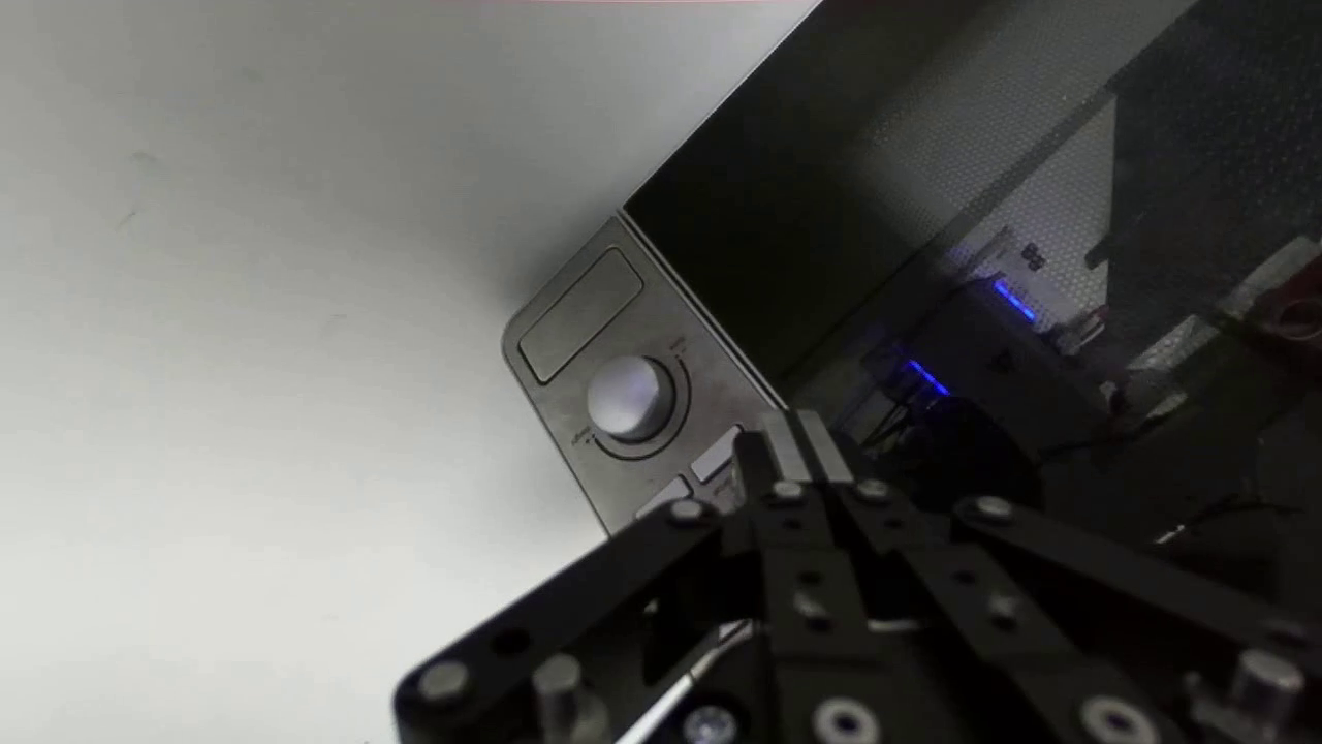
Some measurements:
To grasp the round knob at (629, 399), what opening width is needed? Around 3.3 cm across.
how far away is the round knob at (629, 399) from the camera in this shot It's about 25.1 cm away.
